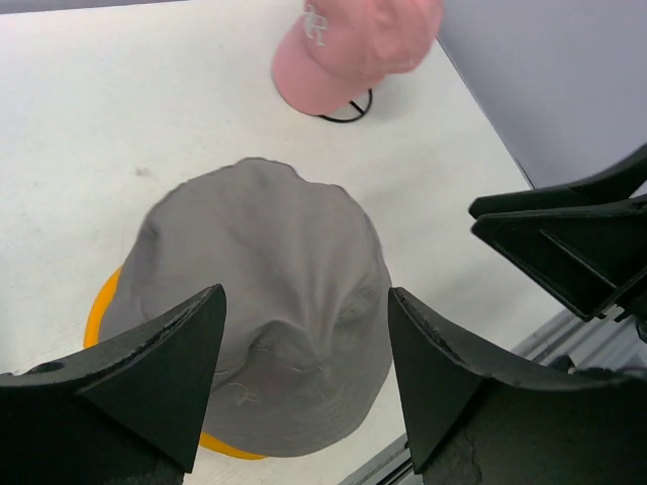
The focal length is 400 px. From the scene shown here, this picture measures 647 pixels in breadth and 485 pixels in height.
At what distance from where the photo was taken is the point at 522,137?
0.79 meters

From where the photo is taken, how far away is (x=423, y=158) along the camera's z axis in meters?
0.67

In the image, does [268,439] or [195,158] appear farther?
[195,158]

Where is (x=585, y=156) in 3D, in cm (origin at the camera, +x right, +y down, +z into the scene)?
(47.5, -16.3, 70.5)

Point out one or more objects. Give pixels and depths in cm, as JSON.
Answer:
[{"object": "grey hat", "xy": [265, 293], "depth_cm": 22.0}]

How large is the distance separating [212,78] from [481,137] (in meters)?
0.49

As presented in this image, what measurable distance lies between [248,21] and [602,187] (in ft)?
1.90

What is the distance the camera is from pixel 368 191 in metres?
0.60

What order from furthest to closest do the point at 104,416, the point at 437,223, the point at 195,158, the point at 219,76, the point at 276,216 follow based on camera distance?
the point at 437,223, the point at 219,76, the point at 195,158, the point at 276,216, the point at 104,416

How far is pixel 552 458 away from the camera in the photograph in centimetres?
4.9

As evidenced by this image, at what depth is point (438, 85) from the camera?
0.74 metres

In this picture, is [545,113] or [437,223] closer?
[437,223]

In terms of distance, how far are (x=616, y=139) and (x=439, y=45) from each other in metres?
0.36

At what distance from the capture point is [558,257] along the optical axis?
0.736 feet

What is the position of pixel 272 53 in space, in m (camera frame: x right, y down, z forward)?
(-0.078, -0.309, 0.628)

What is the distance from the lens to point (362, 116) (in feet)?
2.13

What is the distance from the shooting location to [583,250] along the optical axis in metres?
0.22

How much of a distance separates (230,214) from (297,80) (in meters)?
0.41
